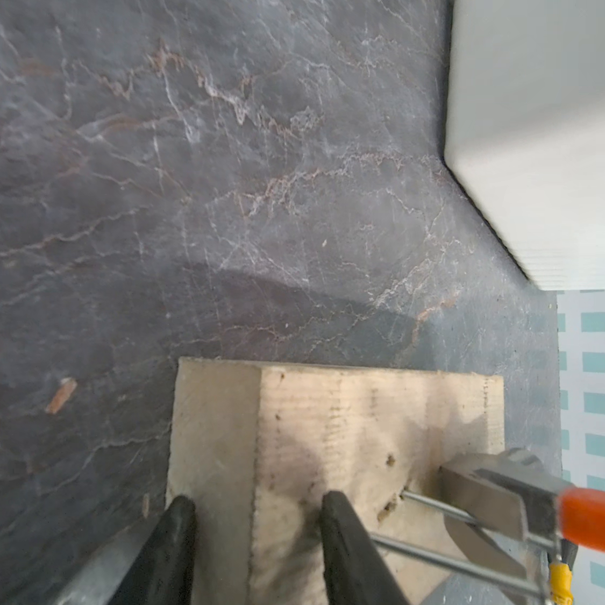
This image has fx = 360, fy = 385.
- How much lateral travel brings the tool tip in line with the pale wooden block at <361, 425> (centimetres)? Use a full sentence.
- I need to move sideways to line up with the pale wooden block at <361, 425>, and the move is 3.2 cm right.
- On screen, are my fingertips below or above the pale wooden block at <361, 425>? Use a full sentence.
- In the picture, the fingertips are below the pale wooden block at <361, 425>.
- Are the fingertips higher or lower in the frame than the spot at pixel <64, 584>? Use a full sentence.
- In the frame, the fingertips appear higher than the spot at pixel <64, 584>.
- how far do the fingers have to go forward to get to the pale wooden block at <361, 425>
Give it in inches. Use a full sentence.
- The approach-axis offset between the TCP and the pale wooden block at <361, 425> is 0.8 in.
